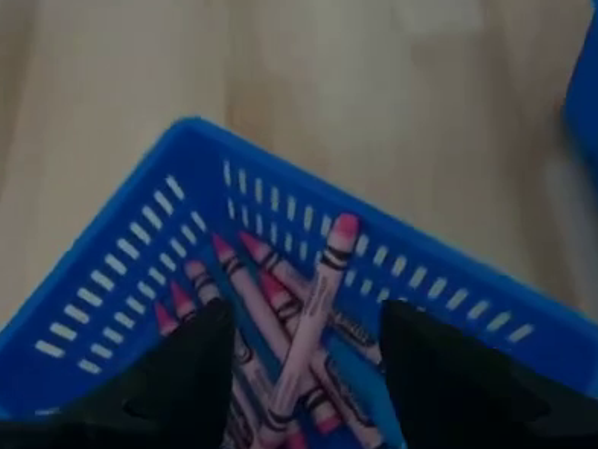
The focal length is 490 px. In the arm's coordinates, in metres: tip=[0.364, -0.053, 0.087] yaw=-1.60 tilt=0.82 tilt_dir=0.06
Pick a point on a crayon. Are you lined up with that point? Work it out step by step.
Crayon: at (270, 261)
Where the gripper would land if lowered straight down: (318, 387)
Error right in the image ≈ -0.017 m
Error up in the image ≈ 0.049 m
Image right, in the arm's axes = (cos(yaw), sin(yaw)) = (cos(-1.60), sin(-1.60)) = (-0.029, -1.000)
Image up, in the arm's axes = (-sin(yaw), cos(yaw)) = (1.000, -0.029)
Move = error right · image right + error up · image up = -0.017 · (-0.029, -1.000) + 0.049 · (1.000, -0.029) = (0.049, 0.016) m
Target = tip + move = (0.364, -0.053) + (0.049, 0.016) = (0.413, -0.037) m
Length of the move = √(0.049² + 0.016²) = 0.052 m
Lined up (within 0.02 m)? 0.052 ≥ 0.02, so no
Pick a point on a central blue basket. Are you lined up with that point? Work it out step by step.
Central blue basket: at (209, 186)
Where the gripper would land if lowered straight down: (318, 387)
Error right in the image ≈ -0.039 m
Error up in the image ≈ 0.071 m
Image right, in the arm's axes = (cos(yaw), sin(yaw)) = (cos(-1.60), sin(-1.60)) = (-0.029, -1.000)
Image up, in the arm's axes = (-sin(yaw), cos(yaw)) = (1.000, -0.029)
Move = error right · image right + error up · image up = -0.039 · (-0.029, -1.000) + 0.071 · (1.000, -0.029) = (0.072, 0.037) m
Target = tip + move = (0.364, -0.053) + (0.072, 0.037) = (0.436, -0.016) m
Length of the move = √(0.072² + 0.037²) = 0.081 m
Lined up (within 0.02 m)? 0.081 ≥ 0.02, so no
